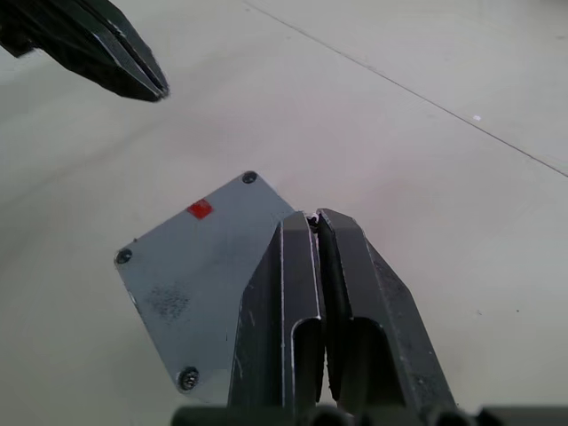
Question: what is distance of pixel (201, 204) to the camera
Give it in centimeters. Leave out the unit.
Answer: 16.0

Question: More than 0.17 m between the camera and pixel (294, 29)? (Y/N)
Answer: Y.

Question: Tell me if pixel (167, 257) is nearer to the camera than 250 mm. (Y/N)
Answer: Y.

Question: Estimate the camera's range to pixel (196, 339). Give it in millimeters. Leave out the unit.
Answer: 126

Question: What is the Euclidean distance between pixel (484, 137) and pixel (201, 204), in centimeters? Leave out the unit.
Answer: 21.1

